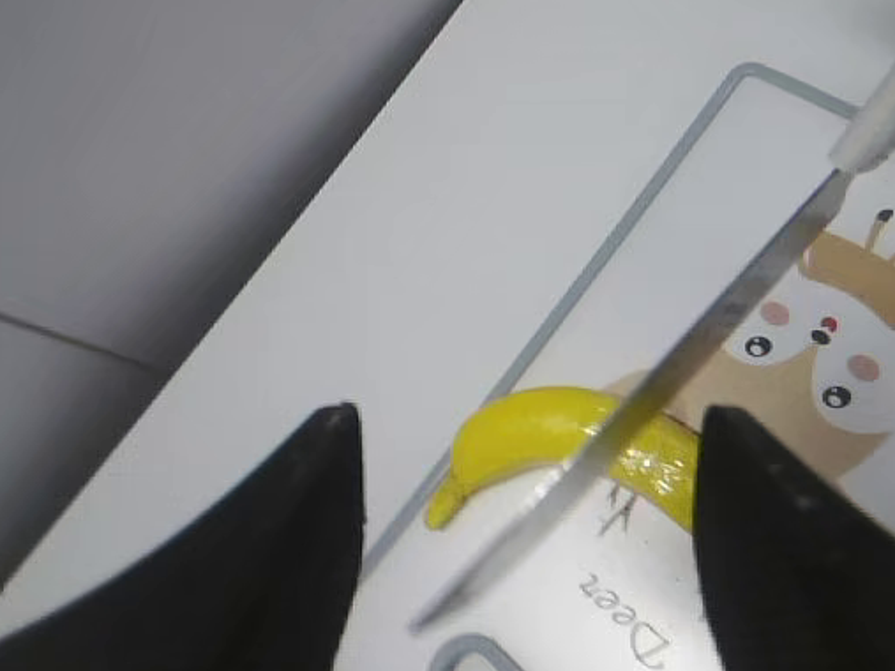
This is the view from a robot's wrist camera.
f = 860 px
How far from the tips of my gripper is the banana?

25.5 cm

